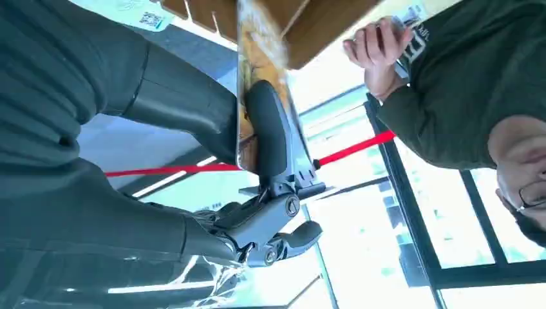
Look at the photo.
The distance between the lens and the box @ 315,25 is 24.8 centimeters.
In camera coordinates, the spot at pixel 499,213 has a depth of 247.5 centimeters.
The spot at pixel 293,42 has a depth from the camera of 26.5 centimeters.
